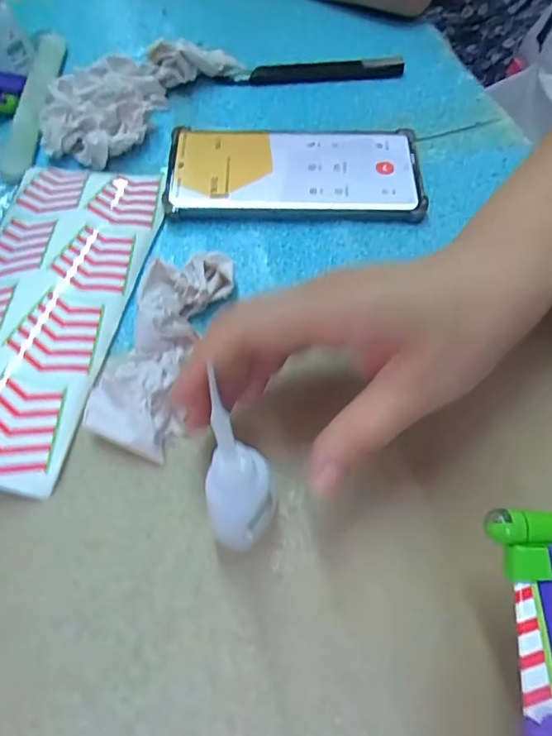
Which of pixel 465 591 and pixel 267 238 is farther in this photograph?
pixel 267 238

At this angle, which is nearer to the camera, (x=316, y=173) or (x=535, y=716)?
(x=535, y=716)

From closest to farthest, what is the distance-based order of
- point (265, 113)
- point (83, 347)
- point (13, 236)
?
1. point (83, 347)
2. point (13, 236)
3. point (265, 113)

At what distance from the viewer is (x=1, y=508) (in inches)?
9.26

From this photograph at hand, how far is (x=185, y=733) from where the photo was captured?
19.4 centimetres

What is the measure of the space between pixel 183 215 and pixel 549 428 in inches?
9.76

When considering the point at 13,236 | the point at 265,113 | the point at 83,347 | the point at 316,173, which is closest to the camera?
the point at 83,347

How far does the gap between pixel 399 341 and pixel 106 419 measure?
5.69 inches

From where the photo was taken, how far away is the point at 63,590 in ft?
0.722

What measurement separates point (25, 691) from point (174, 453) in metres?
0.109

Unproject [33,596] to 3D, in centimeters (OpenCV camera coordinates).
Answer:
(-10.3, 9.7, 21.9)

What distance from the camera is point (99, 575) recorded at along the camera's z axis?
22.3cm

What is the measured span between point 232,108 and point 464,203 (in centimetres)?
19.4

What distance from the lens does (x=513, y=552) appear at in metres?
0.172

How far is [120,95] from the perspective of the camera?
1.192 feet

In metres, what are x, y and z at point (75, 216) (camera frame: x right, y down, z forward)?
(-0.123, -0.093, 0.315)

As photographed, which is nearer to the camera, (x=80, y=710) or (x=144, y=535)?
(x=80, y=710)

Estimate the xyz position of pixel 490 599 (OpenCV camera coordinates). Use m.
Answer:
(0.089, 0.097, 0.215)

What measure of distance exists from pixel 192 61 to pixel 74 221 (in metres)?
0.179

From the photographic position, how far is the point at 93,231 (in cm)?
30.8

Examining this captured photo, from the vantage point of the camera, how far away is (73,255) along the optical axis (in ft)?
0.974

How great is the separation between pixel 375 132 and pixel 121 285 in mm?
207

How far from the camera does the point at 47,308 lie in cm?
27.4
